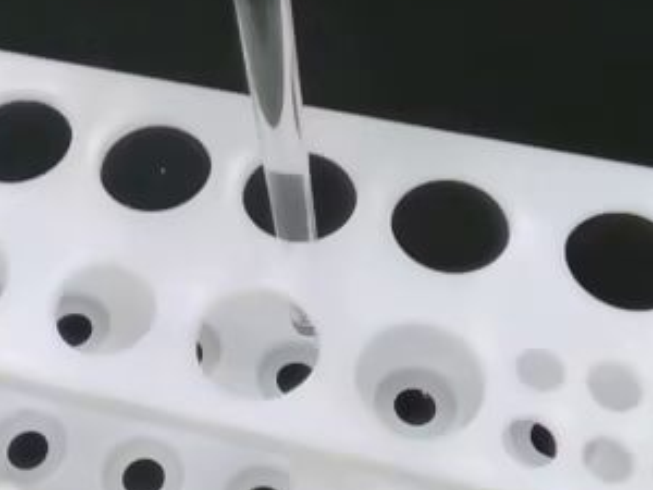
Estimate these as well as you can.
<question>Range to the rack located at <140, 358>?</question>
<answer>~23.7 centimetres</answer>
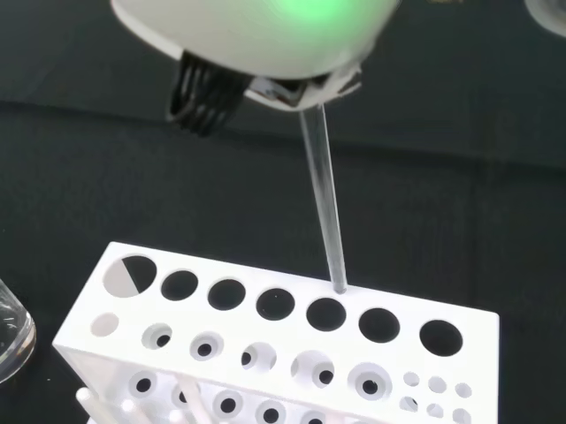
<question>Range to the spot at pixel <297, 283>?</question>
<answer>~31.0 centimetres</answer>
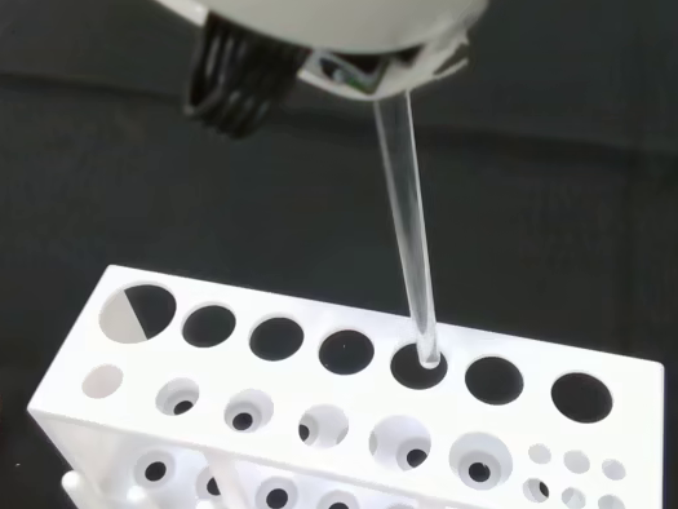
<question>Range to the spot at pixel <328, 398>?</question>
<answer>~29.7 centimetres</answer>
